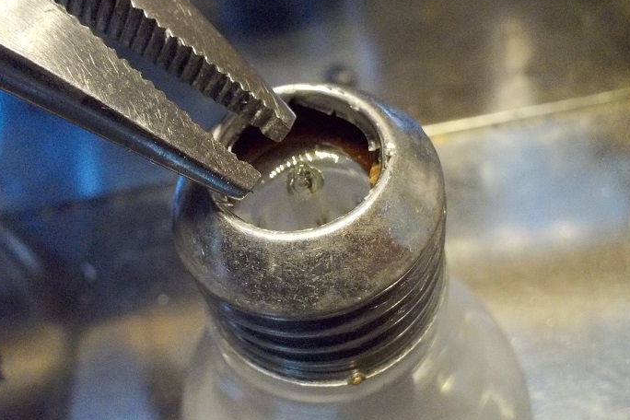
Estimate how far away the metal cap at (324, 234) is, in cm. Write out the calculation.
Endpoints: (311, 84), (313, 382)
Real span ≈ 3.0 cm
Apparent span = sqrt((313 - 311)^2 + (382 - 84)^2) = 298 px
Focal length ≈ 620 px
Depth = focal length * real span / apparent span = 620 * 3.0 / 298 = 6.2 cm
